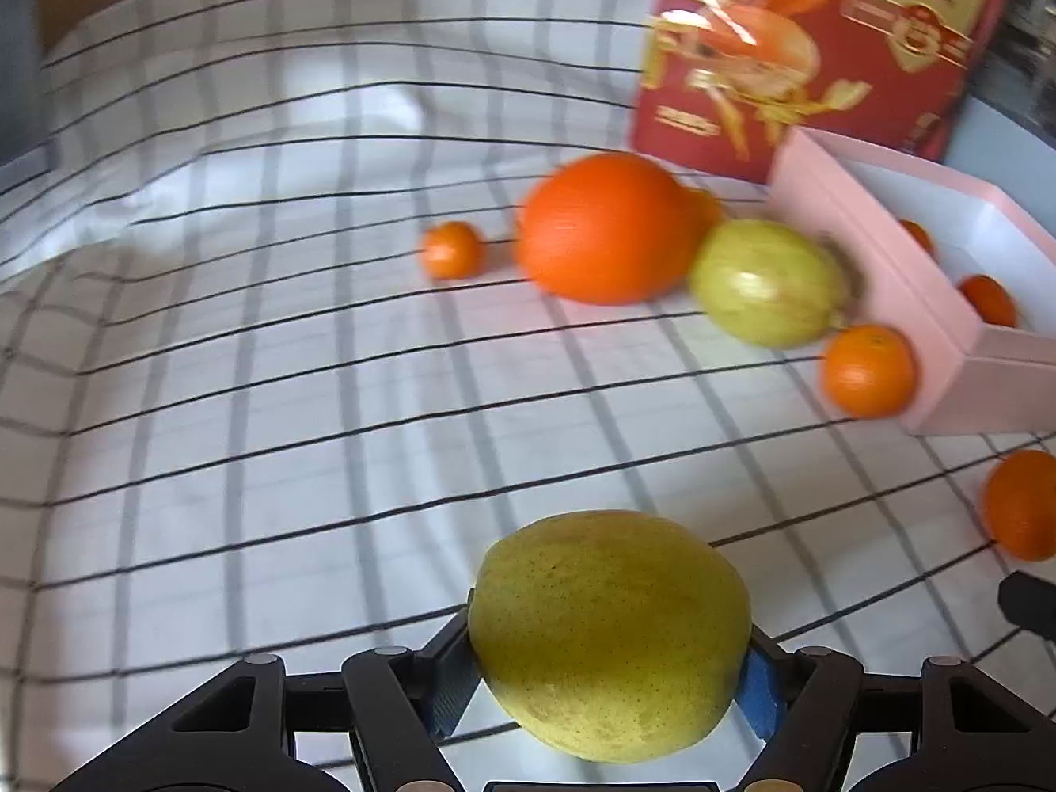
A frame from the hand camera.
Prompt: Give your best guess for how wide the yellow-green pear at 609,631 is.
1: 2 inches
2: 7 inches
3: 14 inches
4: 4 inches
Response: 1: 2 inches

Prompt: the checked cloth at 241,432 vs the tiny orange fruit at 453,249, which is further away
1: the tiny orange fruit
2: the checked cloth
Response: 1: the tiny orange fruit

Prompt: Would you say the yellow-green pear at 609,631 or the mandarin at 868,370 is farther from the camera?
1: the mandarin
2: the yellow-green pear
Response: 1: the mandarin

